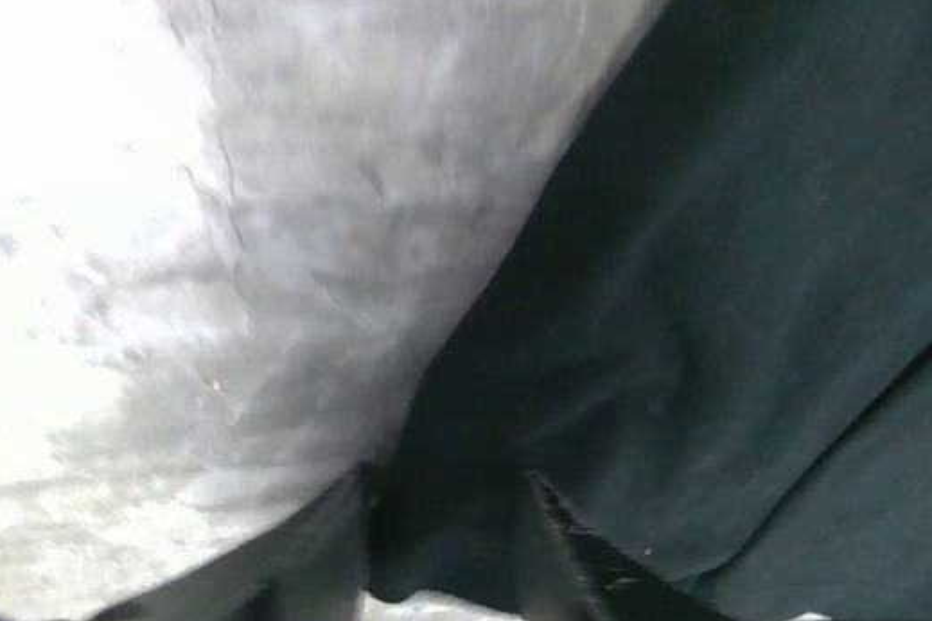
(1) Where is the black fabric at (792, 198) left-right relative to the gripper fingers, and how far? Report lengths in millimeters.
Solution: 63 mm right
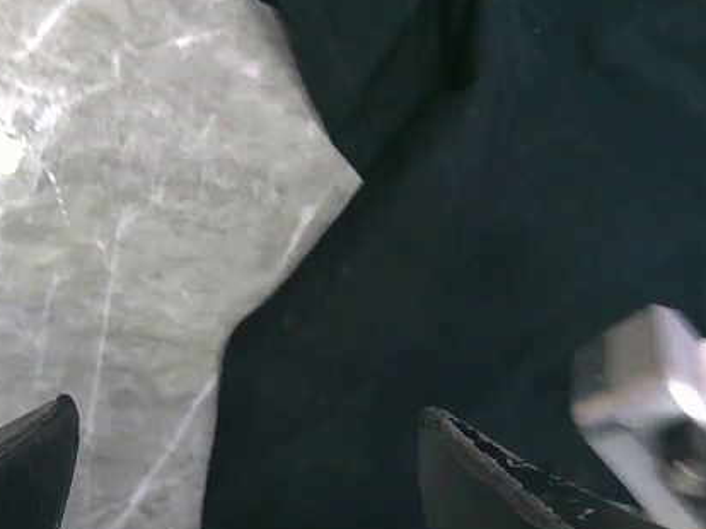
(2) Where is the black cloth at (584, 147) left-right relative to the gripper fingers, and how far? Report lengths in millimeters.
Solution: 172 mm right
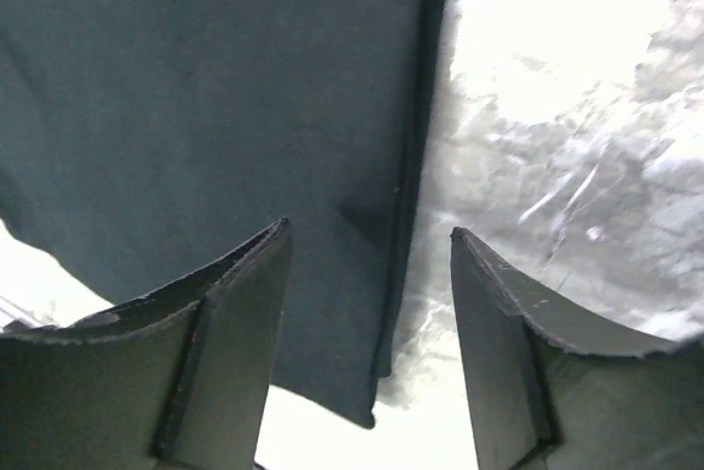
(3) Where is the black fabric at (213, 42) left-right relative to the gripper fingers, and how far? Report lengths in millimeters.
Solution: 59 mm left
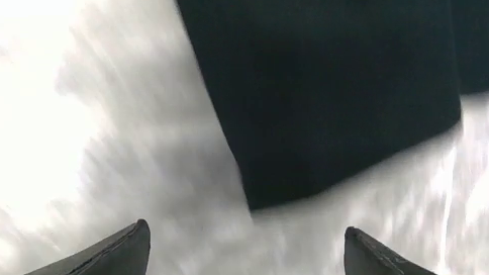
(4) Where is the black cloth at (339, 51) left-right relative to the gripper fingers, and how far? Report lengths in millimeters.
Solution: 44 mm right
